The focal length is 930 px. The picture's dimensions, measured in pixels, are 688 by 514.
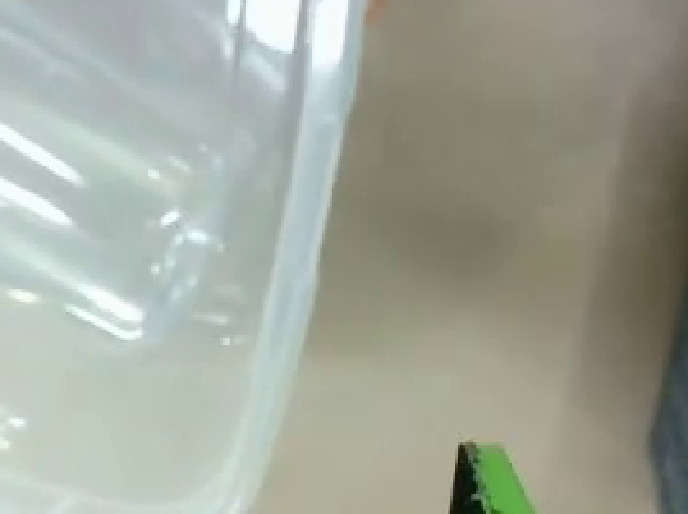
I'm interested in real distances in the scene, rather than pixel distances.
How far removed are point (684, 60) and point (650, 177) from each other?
0.149 ft

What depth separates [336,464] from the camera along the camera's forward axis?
37.9 centimetres

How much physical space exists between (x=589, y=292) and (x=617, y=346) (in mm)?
25

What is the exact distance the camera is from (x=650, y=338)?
1.153 feet

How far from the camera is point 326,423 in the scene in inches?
14.80

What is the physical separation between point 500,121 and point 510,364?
9.4 cm

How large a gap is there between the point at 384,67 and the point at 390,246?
0.222ft

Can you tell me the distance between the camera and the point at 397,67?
1.119ft

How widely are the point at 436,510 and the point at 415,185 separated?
5.33 inches

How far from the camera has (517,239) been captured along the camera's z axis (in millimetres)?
350

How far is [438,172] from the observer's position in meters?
0.348

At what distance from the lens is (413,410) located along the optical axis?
0.370 meters

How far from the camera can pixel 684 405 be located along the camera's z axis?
1.007 feet

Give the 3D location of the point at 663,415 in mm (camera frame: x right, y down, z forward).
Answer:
(124, 59, 341)

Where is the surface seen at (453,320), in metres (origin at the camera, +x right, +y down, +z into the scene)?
(0.043, 0.025, 0.359)

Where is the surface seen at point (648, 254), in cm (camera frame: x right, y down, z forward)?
(11.7, -0.1, 34.4)

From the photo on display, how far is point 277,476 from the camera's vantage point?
0.385 meters
